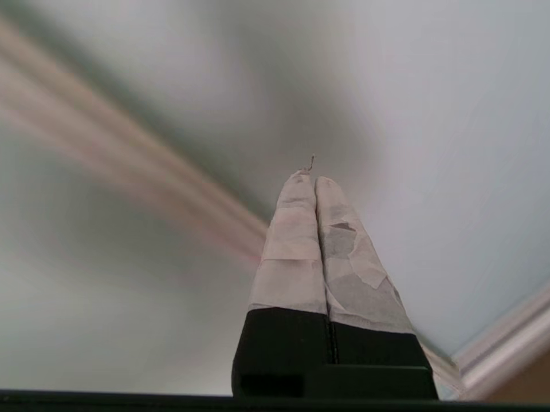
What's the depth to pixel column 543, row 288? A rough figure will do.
60 cm
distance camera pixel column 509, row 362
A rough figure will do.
63 cm
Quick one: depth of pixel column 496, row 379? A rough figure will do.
61 cm
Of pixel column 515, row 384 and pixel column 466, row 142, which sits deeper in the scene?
pixel column 515, row 384
